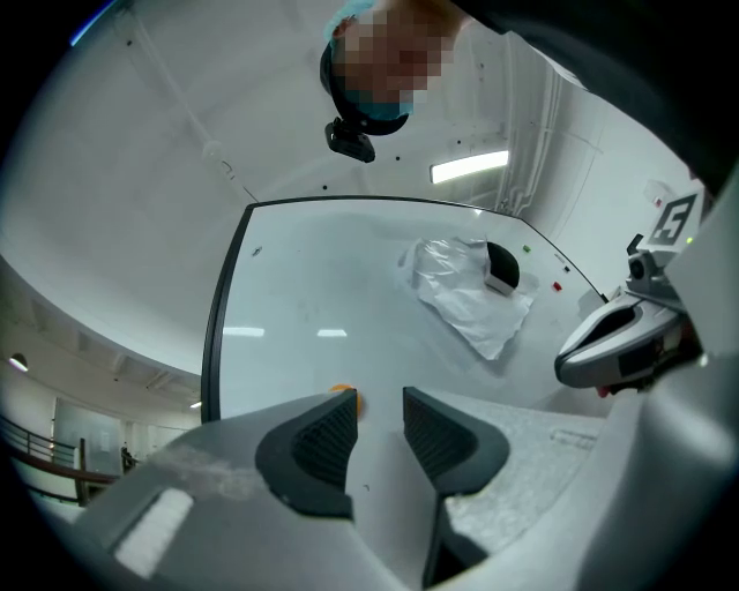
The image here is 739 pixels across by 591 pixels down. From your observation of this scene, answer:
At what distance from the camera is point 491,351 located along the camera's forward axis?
0.525ft

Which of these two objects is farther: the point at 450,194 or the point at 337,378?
the point at 450,194

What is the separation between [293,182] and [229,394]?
2.59 m

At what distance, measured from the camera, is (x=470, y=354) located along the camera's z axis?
7.19 inches

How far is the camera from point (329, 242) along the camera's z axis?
0.921 ft

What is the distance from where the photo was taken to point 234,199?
1604mm

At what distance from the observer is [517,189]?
2404 millimetres

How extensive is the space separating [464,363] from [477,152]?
383.8 centimetres

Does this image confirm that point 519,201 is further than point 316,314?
Yes

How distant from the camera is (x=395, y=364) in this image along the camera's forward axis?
16.7 cm

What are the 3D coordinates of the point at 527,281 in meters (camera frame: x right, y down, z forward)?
(0.331, -0.033, 0.301)

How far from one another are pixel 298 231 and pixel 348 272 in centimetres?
14.5

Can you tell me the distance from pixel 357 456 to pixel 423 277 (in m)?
0.21

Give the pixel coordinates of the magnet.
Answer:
[343, 388]

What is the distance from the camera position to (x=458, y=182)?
2.62m

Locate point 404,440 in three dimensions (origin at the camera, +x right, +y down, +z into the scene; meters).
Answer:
(0.027, 0.124, 0.123)

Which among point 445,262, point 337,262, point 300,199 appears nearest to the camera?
point 337,262

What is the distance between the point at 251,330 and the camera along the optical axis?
165mm
